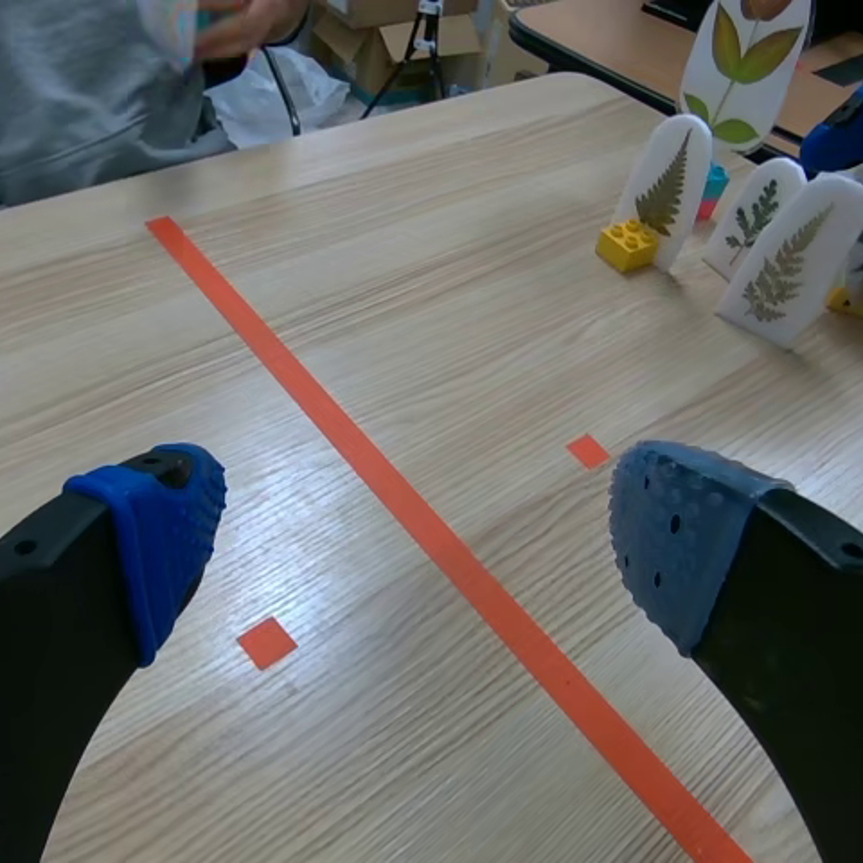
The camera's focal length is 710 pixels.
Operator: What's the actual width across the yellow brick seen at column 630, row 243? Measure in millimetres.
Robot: 43 mm
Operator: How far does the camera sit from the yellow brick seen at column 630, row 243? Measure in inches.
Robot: 20.7 in
